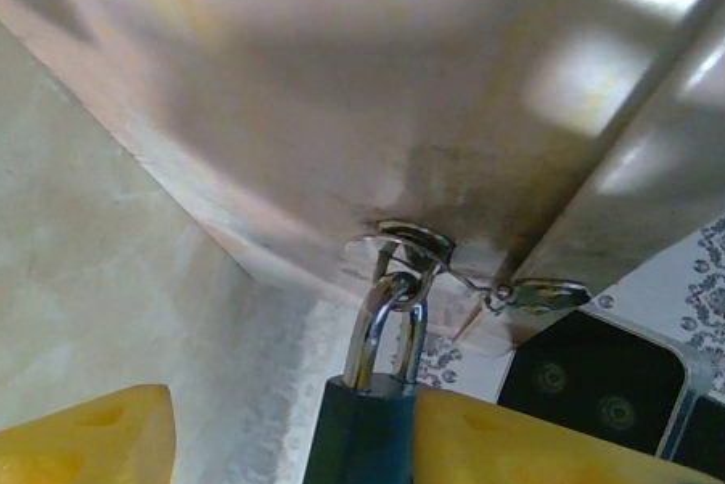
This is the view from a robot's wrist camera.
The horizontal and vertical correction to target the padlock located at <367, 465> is 11 millimeters right and 8 millimeters down.
